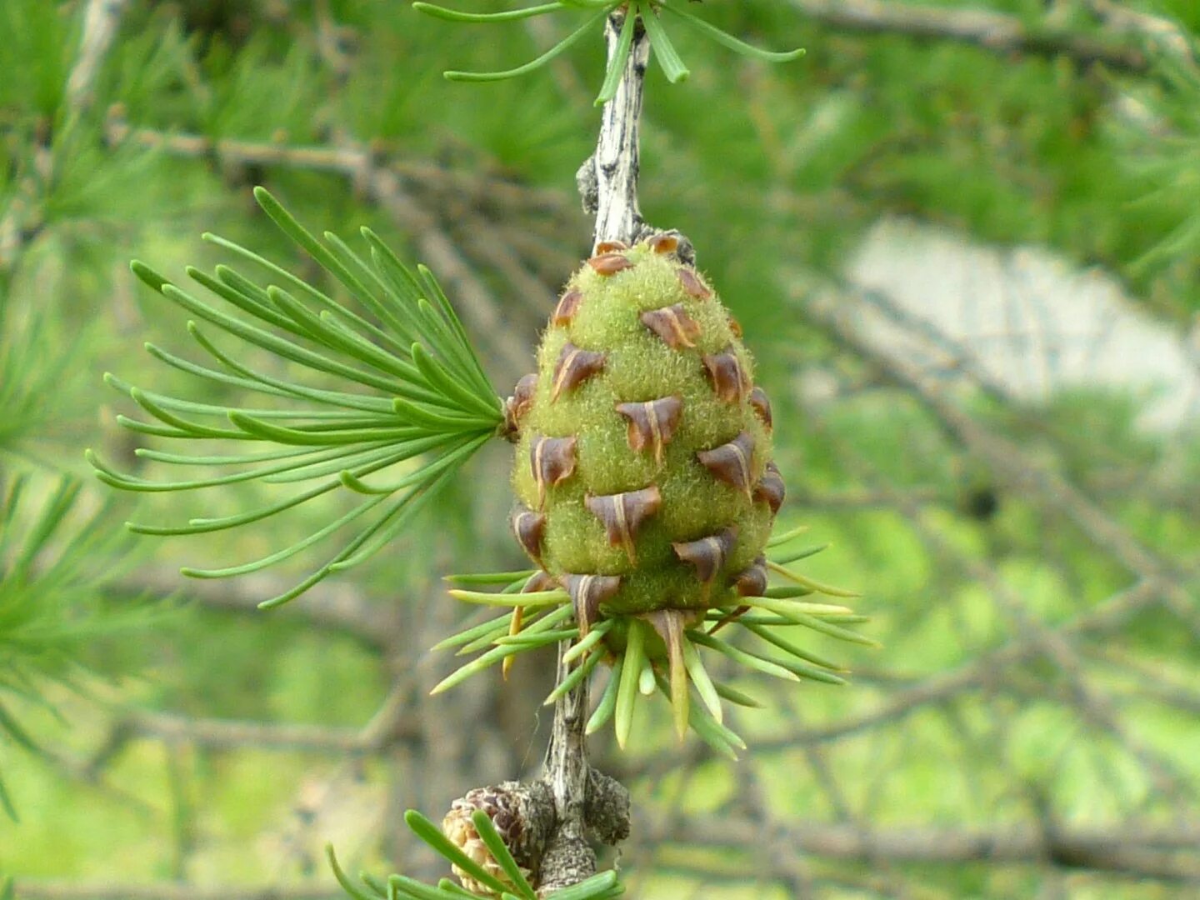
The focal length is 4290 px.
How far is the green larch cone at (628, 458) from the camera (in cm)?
28.0
